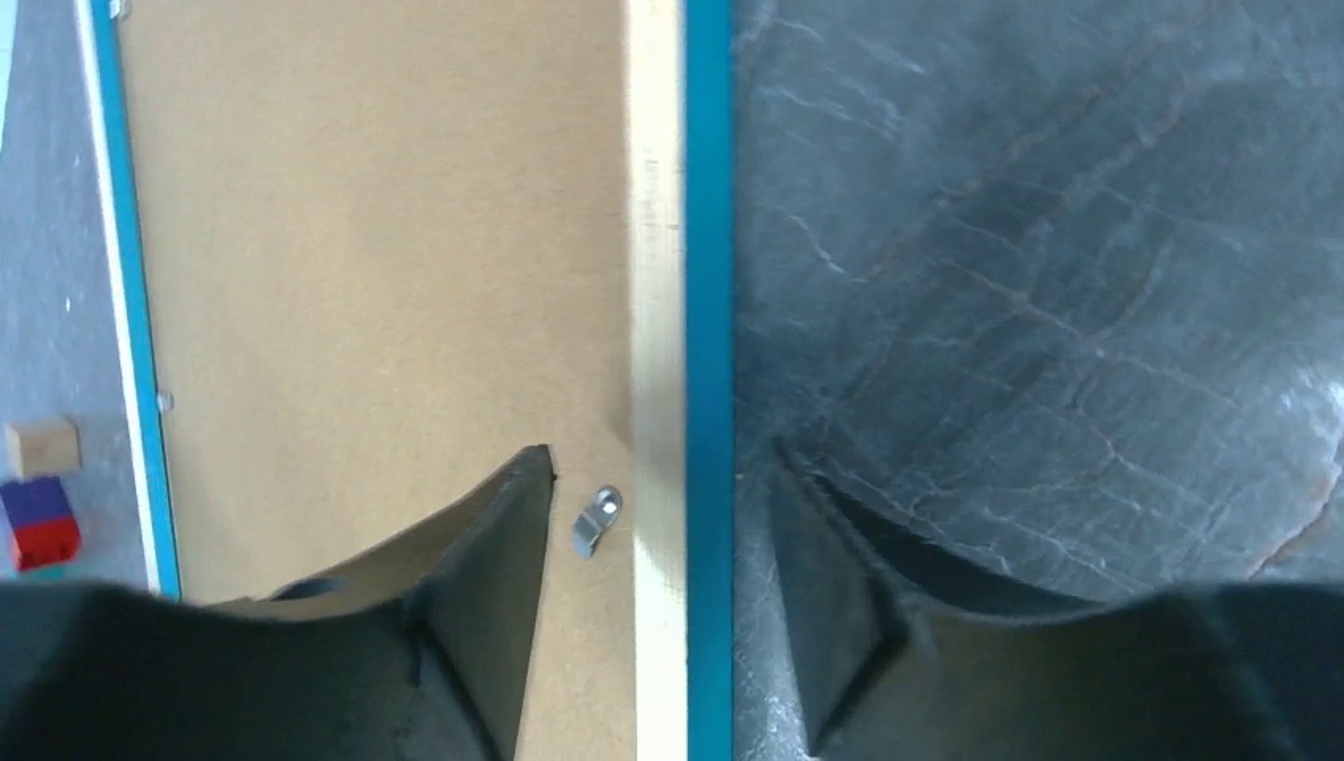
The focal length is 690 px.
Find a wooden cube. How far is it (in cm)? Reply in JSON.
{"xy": [43, 443], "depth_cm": 44.5}
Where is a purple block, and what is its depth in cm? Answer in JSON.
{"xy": [35, 500], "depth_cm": 48.0}
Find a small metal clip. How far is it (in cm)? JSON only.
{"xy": [599, 514], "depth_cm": 17.6}
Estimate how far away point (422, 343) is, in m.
0.217
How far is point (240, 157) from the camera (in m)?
0.276
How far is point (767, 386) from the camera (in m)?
0.153
